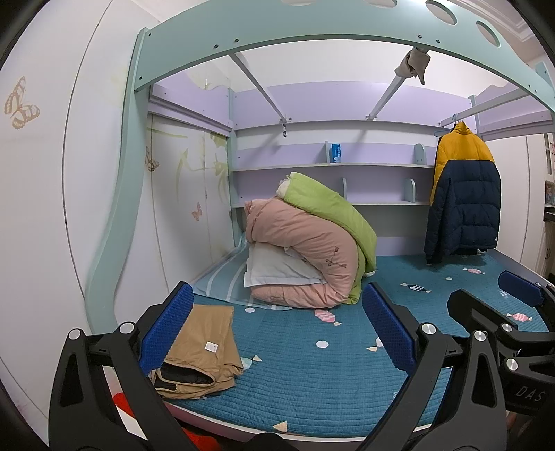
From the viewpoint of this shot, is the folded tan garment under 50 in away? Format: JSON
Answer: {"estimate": true}
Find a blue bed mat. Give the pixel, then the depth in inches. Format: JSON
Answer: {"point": [312, 374], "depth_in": 21.1}
